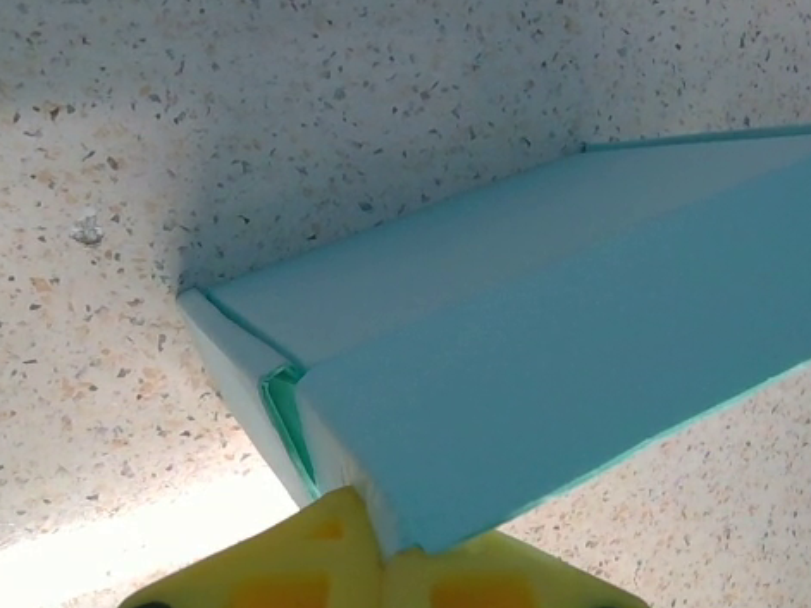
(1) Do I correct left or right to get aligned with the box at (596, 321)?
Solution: Right for the box at (596, 321).
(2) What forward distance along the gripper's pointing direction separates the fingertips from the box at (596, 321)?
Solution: 18 mm or so.
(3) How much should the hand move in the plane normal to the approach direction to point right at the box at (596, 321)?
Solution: It's 31 mm right and 24 mm up.
